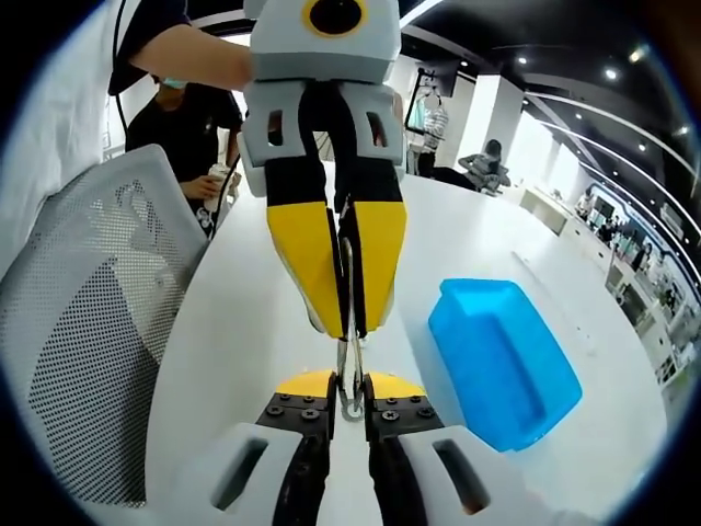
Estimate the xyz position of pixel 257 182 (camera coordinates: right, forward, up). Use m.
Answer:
(-0.037, 0.080, 0.034)

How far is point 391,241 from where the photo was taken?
3.22 inches

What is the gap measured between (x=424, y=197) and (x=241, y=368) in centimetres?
56.7

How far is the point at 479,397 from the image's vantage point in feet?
0.465

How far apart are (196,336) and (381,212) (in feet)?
0.612

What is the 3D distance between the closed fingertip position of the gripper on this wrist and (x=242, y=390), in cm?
9.2

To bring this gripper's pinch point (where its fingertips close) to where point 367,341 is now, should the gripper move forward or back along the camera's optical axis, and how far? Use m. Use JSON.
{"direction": "forward", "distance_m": 0.078}

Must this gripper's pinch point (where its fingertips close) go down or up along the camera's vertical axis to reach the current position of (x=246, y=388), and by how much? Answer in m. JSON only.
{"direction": "down", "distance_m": 0.028}

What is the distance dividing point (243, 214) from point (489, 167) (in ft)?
7.831

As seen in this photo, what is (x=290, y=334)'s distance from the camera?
0.630 ft

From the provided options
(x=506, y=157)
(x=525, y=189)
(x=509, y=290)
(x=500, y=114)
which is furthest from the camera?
(x=506, y=157)

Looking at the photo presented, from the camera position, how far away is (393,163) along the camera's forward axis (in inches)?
3.65

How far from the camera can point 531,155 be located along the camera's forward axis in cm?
330.4

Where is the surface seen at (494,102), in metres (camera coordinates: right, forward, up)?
(2.369, 2.563, 2.784)

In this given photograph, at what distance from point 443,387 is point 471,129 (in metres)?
4.483

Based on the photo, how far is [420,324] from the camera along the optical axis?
0.229 m

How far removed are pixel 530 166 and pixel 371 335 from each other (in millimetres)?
5422

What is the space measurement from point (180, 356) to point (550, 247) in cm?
92.0

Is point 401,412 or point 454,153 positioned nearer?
point 401,412

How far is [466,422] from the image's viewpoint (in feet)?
0.483

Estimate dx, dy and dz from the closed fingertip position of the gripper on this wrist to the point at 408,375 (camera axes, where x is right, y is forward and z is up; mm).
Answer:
(44, 55, -29)

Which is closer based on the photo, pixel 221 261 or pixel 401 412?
pixel 401 412

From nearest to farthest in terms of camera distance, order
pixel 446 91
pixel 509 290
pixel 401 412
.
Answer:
pixel 401 412 < pixel 509 290 < pixel 446 91

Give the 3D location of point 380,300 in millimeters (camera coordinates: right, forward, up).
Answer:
(9, 77, -11)

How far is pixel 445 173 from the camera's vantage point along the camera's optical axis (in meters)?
1.971

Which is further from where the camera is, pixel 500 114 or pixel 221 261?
pixel 500 114

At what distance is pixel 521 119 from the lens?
2.850 meters
